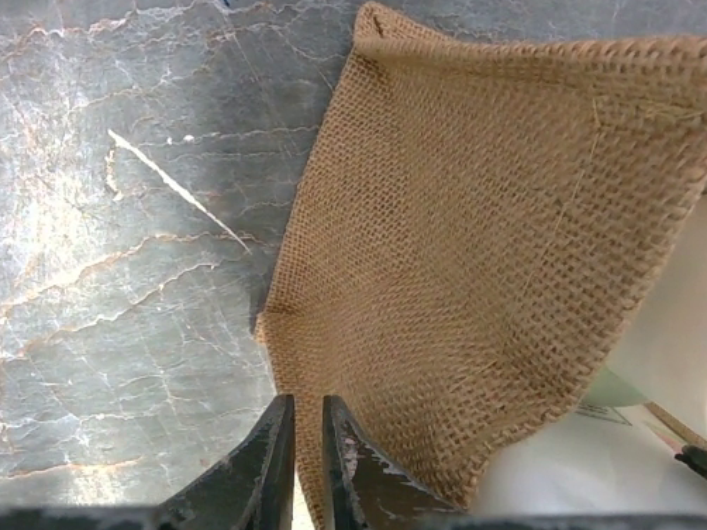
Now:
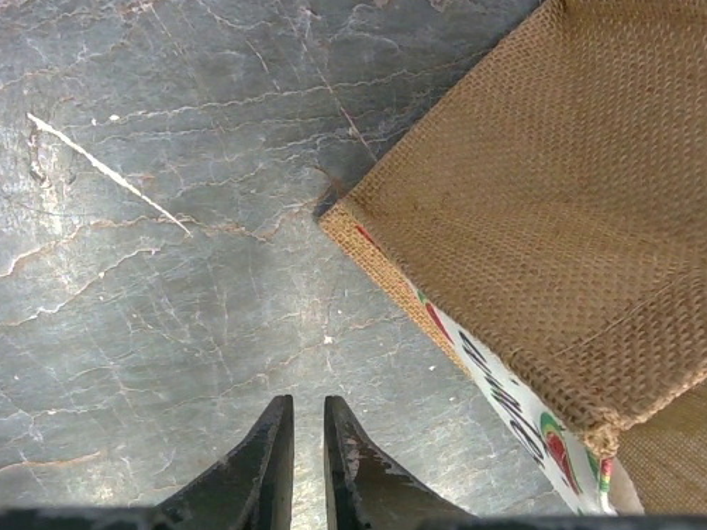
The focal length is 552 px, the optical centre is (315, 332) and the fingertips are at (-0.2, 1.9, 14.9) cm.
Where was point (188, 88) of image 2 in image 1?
[260, 113]
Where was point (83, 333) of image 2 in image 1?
[138, 341]
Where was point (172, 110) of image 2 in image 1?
[244, 133]
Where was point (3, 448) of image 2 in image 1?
[49, 450]
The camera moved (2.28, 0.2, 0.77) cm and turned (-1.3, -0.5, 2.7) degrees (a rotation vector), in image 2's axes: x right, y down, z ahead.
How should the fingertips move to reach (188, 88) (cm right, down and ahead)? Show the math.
Match in image 1: (260, 113)
Lens distortion: small
Without the rotation = (260, 113) rotated by (1.3, 0.5, -2.7) degrees = (254, 101)
Shift in x = 254 - 188 = 66 px
Pixels from centre = 254 - 315 = -61 px
Depth = (focal length * move right - pixels from centre * move ahead) / shift = (552 * 2.28 - (-61) * 0.77) / 66 = (1258.56 - (-46.97)) / 66 = 1305.53 / 66 = 19.8 cm
Right of the camera ≈ -4.6 cm
Down from the camera ≈ -8.9 cm
From the fingertips = (right, down, depth) - fingertips = (-4.6, -8.9, 19.8) - (-0.2, 1.9, 14.9) = (-4.4, -10.8, 4.9) cm
Between the fingers? no
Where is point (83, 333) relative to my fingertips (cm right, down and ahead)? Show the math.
Match in image 1: (138, 341)
Lens distortion: small
Without the rotation = (138, 341) rotated by (1.3, 0.5, -2.7) degrees = (144, 337)
Shift in x = 144 - 83 = 61 px
Pixels from centre = 144 - 315 = -171 px
Depth = (focal length * move right - pixels from centre * move ahead) / shift = (552 * 2.28 - (-171) * 0.77) / 61 = (1258.56 - (-131.67)) / 61 = 1390.23 / 61 = 22.8 cm
Right of the camera = (x - centre x) * depth / focal length = (83 - 315) * 22.8 / 552 = -9.6 cm
Down from the camera = (y - centre y) * depth / focal length = (333 - 332) * 22.8 / 552 = 0.0 cm
From the fingertips = (right, down, depth) - fingertips = (-9.6, 0.0, 22.8) - (-0.2, 1.9, 14.9) = (-9.4, -1.9, 7.9) cm
Between the fingers? no
